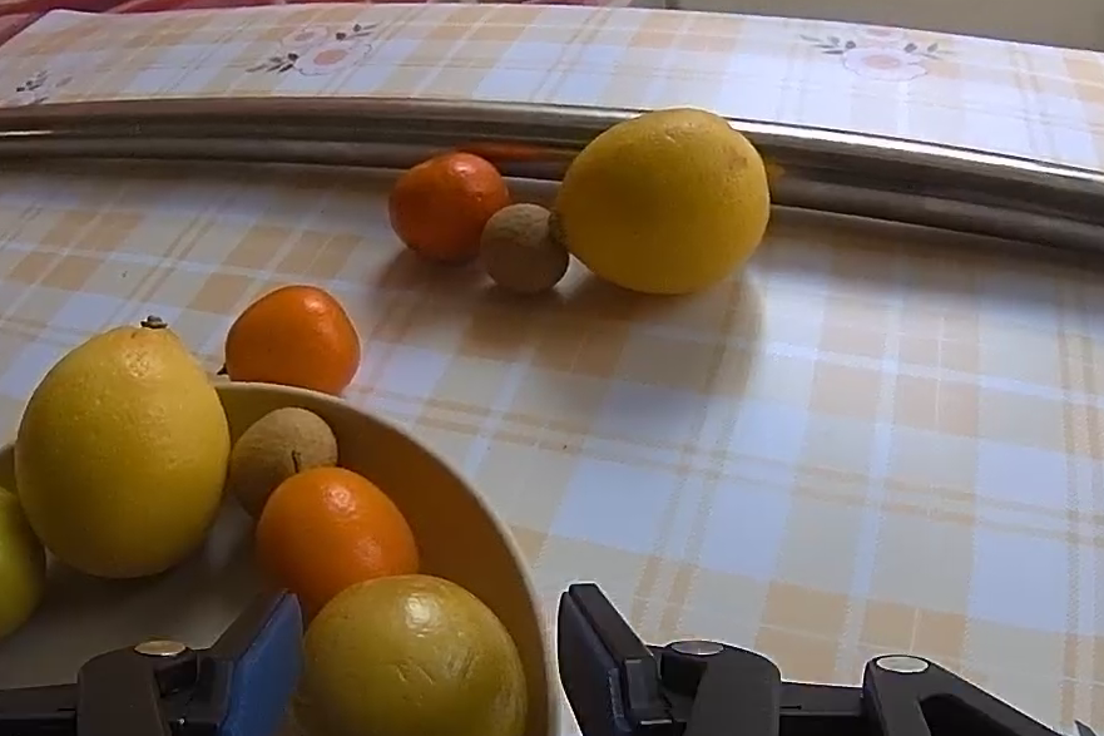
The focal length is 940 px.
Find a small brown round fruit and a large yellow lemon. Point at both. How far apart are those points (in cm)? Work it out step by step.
Small brown round fruit: at (286, 440), depth: about 22.8 cm
Large yellow lemon: at (662, 202), depth: about 25.2 cm
Gap across the image: about 11.9 cm
Depth gap = 25.2 - 22.8 = 2.4 cm
Straight-line distance = sqrt(gap across the image^2 + depth gap^2) = sqrt(11.9^2 + 2.4^2) = 12.1 cm
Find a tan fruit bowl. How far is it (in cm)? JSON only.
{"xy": [84, 616], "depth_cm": 23.5}
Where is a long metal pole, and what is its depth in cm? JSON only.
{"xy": [857, 174], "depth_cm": 27.5}
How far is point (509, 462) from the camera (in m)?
0.252
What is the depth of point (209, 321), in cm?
32.1
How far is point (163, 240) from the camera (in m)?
0.366
